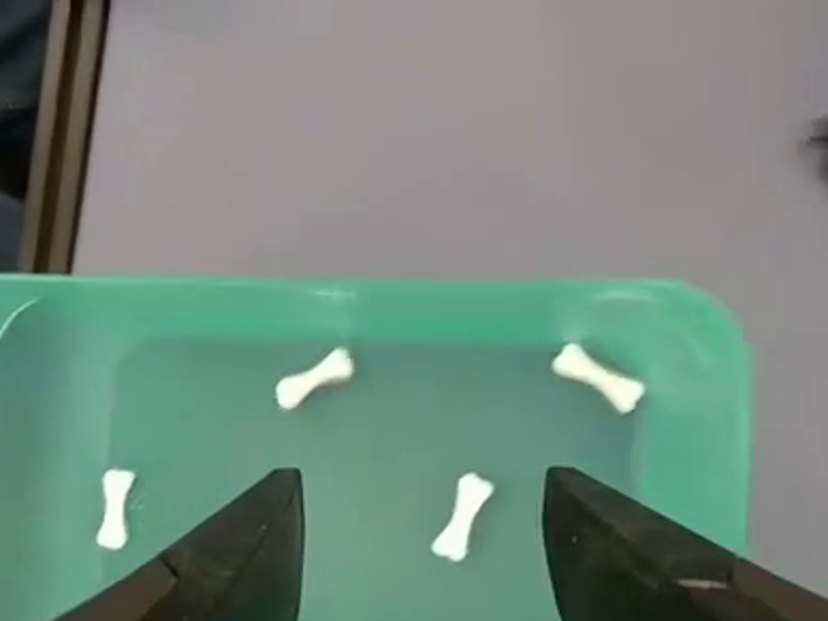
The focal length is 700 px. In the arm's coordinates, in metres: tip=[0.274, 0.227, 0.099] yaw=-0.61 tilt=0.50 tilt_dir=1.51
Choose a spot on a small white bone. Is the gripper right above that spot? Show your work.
Small white bone: at (619, 387)
Where the gripper would land: (493, 468)
Offset right in the image ~ 0.036 m
Offset up in the image ~ 0.024 m
Image right, in the arm's axes = (cos(yaw), sin(yaw)) = (cos(-0.61), sin(-0.61)) = (0.820, -0.573)
Image up, in the arm's axes = (-sin(yaw), cos(yaw)) = (0.573, 0.820)
Move = offset right * image right + offset up * image up = 0.036 * (0.820, -0.573) + 0.024 * (0.573, 0.820) = (0.043, -0.001) m
New position = tip + move = (0.274, 0.227) + (0.043, -0.001) = (0.317, 0.226) m
Distance to move = sqrt(0.043**2 + (-0.001)**2) = 0.043 m
Lined up (within 0.02 m)? 0.043 >= 0.02, so no
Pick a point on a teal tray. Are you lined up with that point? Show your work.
Teal tray: at (99, 374)
Where the gripper would land: (493, 468)
Offset right in the image ~ -0.129 m
Offset up in the image ~ 0.029 m
Image right, in the arm's axes = (cos(yaw), sin(yaw)) = (cos(-0.61), sin(-0.61)) = (0.820, -0.573)
Image up, in the arm's axes = (-sin(yaw), cos(yaw)) = (0.573, 0.820)
Move = offset right * image right + offset up * image up = -0.129 * (0.820, -0.573) + 0.029 * (0.573, 0.820) = (-0.089, 0.098) m
New position = tip + move = (0.274, 0.227) + (-0.089, 0.098) = (0.185, 0.325) m
Distance to move = sqrt((-0.089)**2 + 0.098**2) = 0.132 m
Lined up (within 0.02 m)? 0.132 >= 0.02, so no
